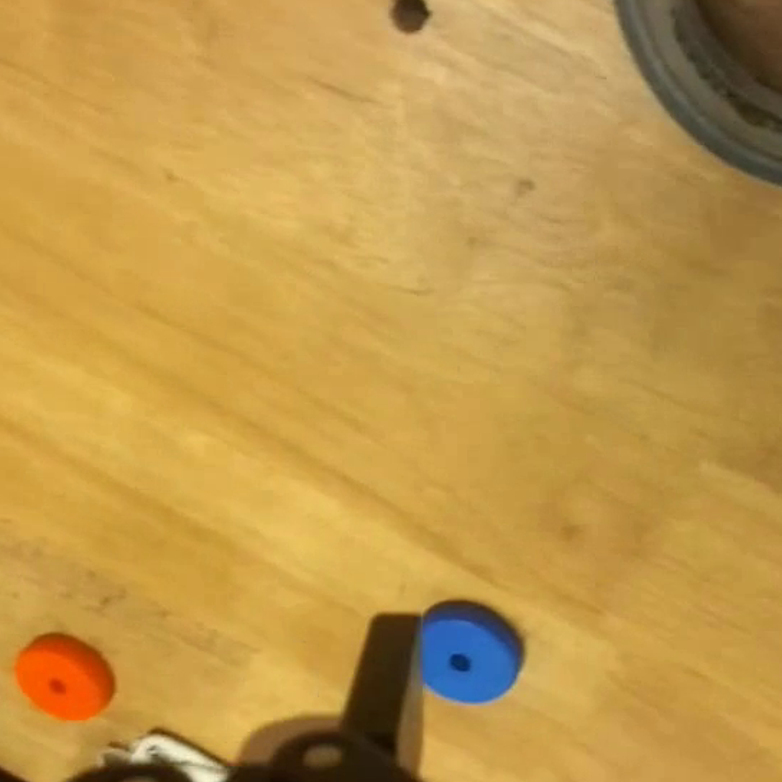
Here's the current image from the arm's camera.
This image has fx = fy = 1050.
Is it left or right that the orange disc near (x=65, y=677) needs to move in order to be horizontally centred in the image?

Right

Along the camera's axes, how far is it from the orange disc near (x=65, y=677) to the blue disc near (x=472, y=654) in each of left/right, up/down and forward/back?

Right by 16.1cm, up by 1.8cm, back by 6.2cm

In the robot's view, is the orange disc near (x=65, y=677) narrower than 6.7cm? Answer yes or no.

Yes

